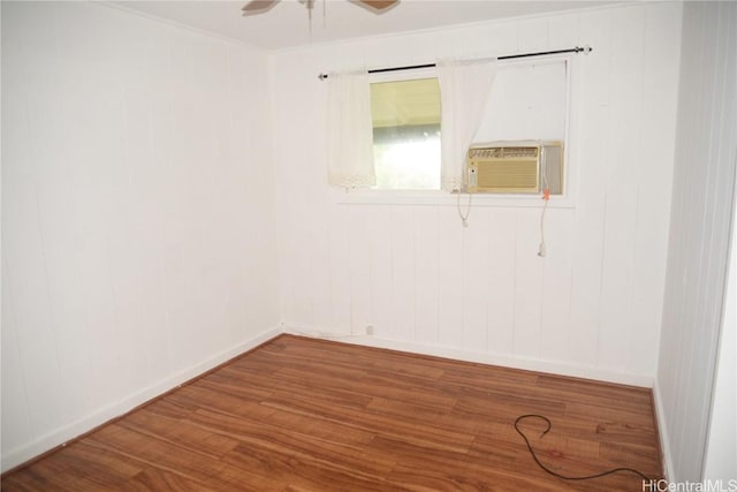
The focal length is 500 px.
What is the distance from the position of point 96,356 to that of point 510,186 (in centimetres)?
286

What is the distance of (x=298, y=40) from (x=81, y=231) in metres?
2.16

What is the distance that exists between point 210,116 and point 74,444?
228cm

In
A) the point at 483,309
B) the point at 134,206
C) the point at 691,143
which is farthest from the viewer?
the point at 483,309

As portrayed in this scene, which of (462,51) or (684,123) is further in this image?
(462,51)

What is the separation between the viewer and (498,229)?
3.61m

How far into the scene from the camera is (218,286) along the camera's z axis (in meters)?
3.82

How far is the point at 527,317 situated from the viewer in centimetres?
361

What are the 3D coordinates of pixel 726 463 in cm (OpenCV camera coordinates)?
(111, 67, 155)

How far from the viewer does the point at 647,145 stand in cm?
313

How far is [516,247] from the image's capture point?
140 inches

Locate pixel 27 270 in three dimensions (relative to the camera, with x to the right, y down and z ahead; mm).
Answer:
(-1752, 124, 2564)

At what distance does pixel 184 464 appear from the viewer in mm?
2582

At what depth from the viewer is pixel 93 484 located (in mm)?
2434

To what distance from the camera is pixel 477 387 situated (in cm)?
340

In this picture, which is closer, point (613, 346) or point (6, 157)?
point (6, 157)

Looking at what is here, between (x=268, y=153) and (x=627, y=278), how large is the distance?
115 inches

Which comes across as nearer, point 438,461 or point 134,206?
point 438,461

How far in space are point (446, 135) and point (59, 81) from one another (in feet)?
7.84

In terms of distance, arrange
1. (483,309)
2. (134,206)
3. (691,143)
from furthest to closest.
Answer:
(483,309)
(134,206)
(691,143)

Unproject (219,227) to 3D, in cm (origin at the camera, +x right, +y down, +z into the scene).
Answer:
(-113, -14, 380)

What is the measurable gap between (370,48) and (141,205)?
2.05 meters

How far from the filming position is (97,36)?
2.87 meters
